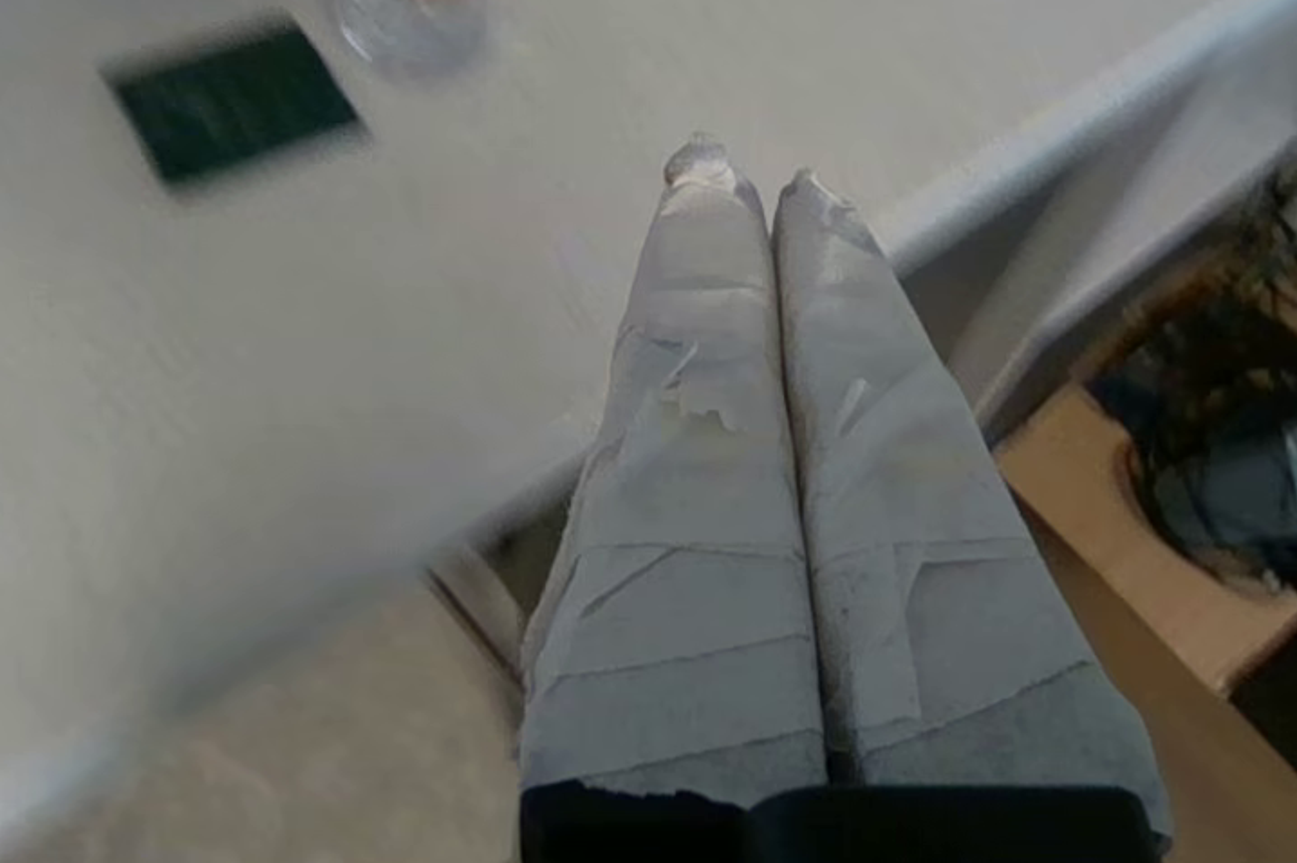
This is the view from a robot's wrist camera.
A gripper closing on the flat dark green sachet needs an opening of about 84 mm.
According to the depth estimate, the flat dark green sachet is 495 mm from the camera.
